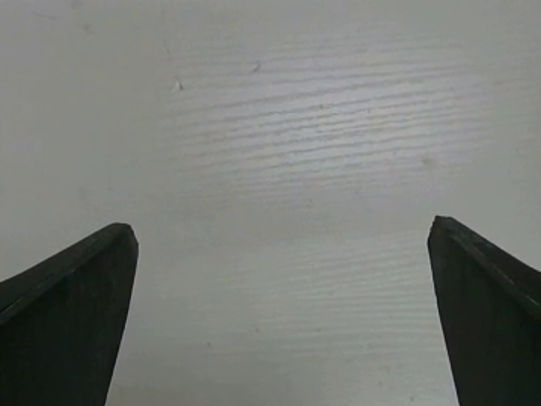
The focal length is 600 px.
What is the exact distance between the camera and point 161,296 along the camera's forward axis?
0.28 metres

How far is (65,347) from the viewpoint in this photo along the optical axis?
0.11 m

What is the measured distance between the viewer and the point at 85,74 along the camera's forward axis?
11.27 inches

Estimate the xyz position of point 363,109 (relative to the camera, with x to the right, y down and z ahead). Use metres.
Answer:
(0.044, -0.044, 0.275)

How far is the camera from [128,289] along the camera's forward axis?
14.8 cm

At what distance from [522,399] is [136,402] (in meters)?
0.22

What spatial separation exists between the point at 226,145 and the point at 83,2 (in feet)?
0.33

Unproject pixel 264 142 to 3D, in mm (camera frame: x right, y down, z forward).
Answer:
(-3, -28, 278)

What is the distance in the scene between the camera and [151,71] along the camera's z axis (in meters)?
0.28

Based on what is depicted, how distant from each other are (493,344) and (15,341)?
76mm

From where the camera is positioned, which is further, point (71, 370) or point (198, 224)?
point (198, 224)

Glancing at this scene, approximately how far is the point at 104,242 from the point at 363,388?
174mm

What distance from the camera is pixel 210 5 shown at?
0.28 metres

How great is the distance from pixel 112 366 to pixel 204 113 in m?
0.17

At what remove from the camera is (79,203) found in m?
0.28

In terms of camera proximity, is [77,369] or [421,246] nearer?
[77,369]

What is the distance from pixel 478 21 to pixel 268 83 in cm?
10.4

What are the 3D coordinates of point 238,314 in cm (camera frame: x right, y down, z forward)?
(-1.4, 5.0, 27.4)

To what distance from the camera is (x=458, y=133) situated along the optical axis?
0.27 m

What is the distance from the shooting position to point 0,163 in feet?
0.94
